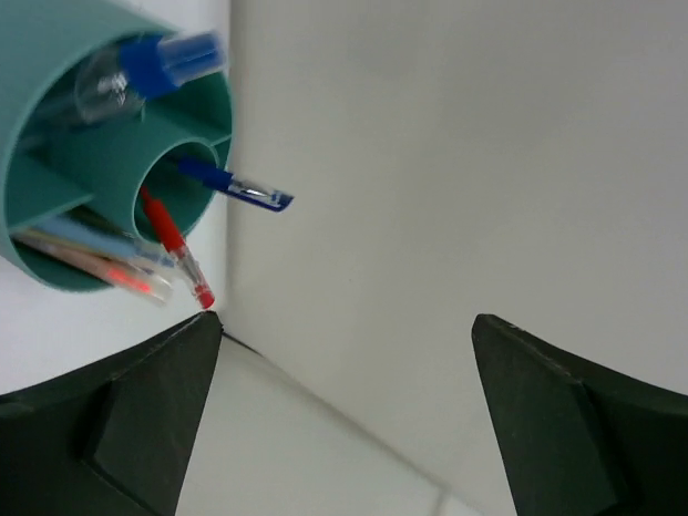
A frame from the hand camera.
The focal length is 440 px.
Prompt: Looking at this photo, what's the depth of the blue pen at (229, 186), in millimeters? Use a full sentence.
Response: The estimated depth of the blue pen at (229, 186) from the camera is 237 millimeters.

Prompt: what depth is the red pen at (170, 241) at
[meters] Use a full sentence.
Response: The camera sees the red pen at (170, 241) at a depth of 0.228 meters.

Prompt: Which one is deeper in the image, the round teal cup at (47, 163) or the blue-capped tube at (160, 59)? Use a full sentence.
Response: When the blue-capped tube at (160, 59) and the round teal cup at (47, 163) are compared by camera distance, the farther is the round teal cup.

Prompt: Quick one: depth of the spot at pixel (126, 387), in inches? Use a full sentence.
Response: Seen from the camera, the spot at pixel (126, 387) lies at a depth of 3.5 inches.

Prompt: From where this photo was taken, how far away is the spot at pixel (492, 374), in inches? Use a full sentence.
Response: The range from the camera to the spot at pixel (492, 374) is 5.0 inches.

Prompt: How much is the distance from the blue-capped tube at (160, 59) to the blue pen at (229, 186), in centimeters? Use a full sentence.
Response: From the blue-capped tube at (160, 59) to the blue pen at (229, 186) it is 7.8 centimeters.

